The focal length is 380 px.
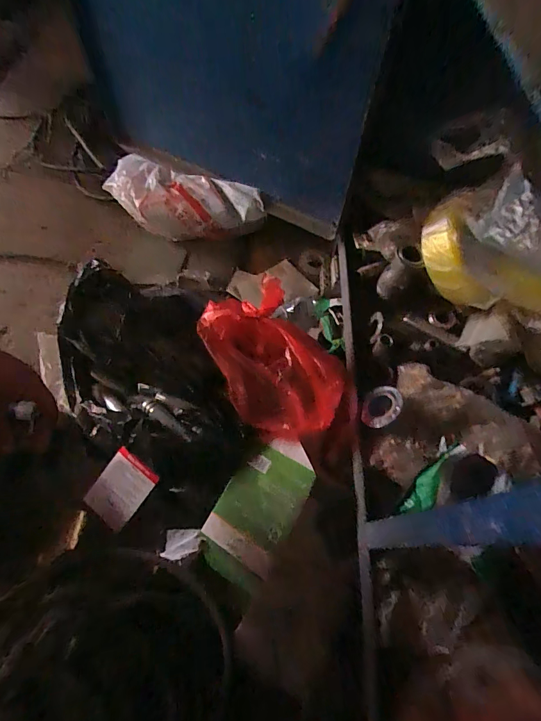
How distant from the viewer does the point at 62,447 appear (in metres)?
0.52

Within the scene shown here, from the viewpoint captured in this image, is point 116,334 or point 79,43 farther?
point 79,43

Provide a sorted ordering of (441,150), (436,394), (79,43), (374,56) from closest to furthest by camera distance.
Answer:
(374,56), (436,394), (441,150), (79,43)

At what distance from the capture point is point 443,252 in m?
0.51

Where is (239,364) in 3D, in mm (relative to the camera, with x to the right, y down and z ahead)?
(-41, 6, 500)

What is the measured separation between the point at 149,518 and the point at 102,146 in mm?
864

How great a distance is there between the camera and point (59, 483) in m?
0.51

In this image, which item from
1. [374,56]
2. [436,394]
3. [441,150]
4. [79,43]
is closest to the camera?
[374,56]

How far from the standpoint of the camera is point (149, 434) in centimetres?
48.8

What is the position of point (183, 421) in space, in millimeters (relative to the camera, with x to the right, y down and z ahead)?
(-122, 85, 524)

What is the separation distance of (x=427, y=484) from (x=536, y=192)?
33.7 centimetres

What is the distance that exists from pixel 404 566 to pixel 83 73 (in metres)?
0.96

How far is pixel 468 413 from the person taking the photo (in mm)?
483

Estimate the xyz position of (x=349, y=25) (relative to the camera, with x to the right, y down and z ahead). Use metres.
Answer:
(0.078, -0.331, 0.366)

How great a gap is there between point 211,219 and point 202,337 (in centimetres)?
24.2

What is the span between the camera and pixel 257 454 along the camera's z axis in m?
0.49

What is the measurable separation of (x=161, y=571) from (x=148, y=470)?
12.2cm

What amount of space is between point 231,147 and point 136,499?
562 mm

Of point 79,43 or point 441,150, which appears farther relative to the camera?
point 79,43

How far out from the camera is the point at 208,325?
0.52 metres

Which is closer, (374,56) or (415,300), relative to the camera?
(374,56)

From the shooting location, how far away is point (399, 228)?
1.837 ft

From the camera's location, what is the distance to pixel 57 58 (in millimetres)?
729
